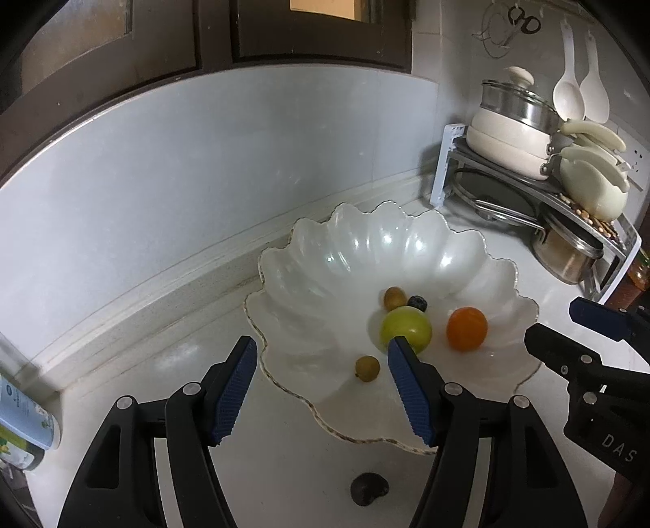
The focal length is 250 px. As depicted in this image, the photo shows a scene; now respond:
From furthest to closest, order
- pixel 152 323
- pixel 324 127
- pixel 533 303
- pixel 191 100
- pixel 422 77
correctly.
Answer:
pixel 422 77 > pixel 324 127 > pixel 152 323 > pixel 533 303 > pixel 191 100

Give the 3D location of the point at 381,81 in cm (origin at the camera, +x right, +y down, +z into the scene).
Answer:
(8.4, -27.4, 26.9)

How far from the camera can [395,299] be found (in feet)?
0.84

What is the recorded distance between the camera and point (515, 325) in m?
0.19

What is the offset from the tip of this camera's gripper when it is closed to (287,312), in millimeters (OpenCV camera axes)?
(-33, 1, 107)

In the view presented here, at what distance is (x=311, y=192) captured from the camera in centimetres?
31.9

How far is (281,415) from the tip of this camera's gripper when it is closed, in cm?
11.7

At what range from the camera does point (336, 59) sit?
0.27 metres

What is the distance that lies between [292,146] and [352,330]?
0.22 m

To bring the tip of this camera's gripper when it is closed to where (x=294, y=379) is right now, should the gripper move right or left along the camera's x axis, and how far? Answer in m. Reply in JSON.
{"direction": "left", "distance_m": 0.020}

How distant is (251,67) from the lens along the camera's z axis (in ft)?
0.58

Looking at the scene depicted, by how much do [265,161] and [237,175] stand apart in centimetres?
3.5

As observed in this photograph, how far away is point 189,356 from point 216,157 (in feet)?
0.69

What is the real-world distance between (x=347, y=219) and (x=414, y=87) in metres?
0.27

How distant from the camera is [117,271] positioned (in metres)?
0.20

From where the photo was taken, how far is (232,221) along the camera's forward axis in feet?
0.88

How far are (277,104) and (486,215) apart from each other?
435 mm

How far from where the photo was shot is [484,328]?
0.21 meters

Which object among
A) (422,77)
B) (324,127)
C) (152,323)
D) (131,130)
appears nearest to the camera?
(131,130)

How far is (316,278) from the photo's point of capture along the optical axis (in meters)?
0.28

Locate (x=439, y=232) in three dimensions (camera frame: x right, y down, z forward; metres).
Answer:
(0.152, -0.055, 0.296)

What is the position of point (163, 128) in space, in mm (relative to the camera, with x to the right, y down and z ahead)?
(-141, -130, 160)

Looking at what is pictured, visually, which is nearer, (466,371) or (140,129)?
(140,129)

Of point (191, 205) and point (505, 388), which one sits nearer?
point (505, 388)

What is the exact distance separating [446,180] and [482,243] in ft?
0.64

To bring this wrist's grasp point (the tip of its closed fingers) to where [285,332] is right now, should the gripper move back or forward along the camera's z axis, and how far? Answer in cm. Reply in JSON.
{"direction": "forward", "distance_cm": 8.7}

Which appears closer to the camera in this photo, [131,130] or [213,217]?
[131,130]
